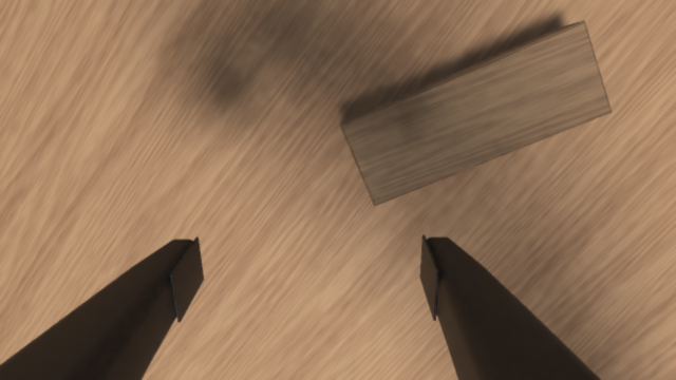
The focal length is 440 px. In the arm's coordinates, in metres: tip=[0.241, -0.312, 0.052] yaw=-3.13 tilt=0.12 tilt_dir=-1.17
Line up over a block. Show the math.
Block: pixel (479, 114)
Going straight down, the gripper lands at: (334, 179)
Offset right in the image ≈ 0.070 m
Offset up in the image ≈ 0.037 m
Image right, in the arm's axes = (cos(yaw), sin(yaw)) = (cos(-3.13), sin(-3.13)) = (-1.000, -0.012)
Image up, in the arm's axes = (-sin(yaw), cos(yaw)) = (0.012, -1.000)
Move = offset right * image right + offset up * image up = 0.070 * (-1.000, -0.012) + 0.037 * (0.012, -1.000) = (-0.070, -0.038) m
Target = tip + move = (0.241, -0.312) + (-0.070, -0.038) = (0.171, -0.350) m
Distance to move = sqrt((-0.070)^2 + (-0.038)^2) = 0.080 m
Lined up to begin with (within 0.02 m)? 0.080 >= 0.02, so no
